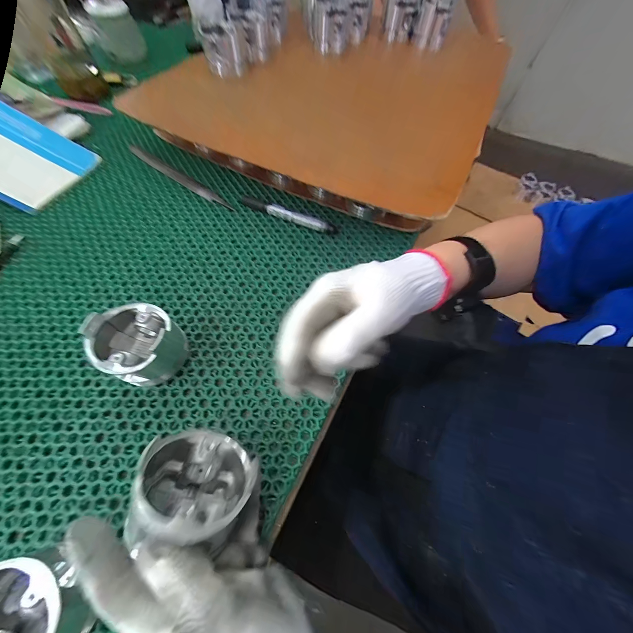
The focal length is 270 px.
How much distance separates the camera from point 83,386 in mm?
269

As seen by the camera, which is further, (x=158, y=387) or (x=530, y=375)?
(x=158, y=387)

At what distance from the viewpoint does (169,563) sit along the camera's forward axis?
0.466 ft

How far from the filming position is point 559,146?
4.265 ft

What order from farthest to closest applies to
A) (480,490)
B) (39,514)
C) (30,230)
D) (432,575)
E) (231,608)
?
(30,230)
(432,575)
(39,514)
(480,490)
(231,608)

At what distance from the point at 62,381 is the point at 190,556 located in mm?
234

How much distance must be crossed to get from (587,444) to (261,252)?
35.0 centimetres

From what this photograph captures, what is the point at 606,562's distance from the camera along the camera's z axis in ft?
0.41

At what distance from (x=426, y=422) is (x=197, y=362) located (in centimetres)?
27.2

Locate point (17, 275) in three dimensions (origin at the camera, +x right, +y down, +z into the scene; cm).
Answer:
(-36.3, -4.9, 32.4)

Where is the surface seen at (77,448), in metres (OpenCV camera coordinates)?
(-0.218, 0.121, 0.243)

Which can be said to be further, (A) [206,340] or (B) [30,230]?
(B) [30,230]

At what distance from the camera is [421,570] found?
282 mm

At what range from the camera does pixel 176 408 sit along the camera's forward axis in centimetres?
26.4

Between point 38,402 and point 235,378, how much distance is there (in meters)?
0.19

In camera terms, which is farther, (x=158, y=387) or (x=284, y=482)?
(x=158, y=387)

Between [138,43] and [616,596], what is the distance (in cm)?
97.6

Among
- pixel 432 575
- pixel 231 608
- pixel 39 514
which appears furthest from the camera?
pixel 432 575

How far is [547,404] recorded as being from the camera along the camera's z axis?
0.18 metres

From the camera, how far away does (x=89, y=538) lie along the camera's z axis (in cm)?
15.9

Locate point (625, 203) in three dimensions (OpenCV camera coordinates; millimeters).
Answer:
(238, -87, 206)

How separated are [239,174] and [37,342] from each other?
0.34 meters

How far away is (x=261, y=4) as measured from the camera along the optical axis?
0.49 metres
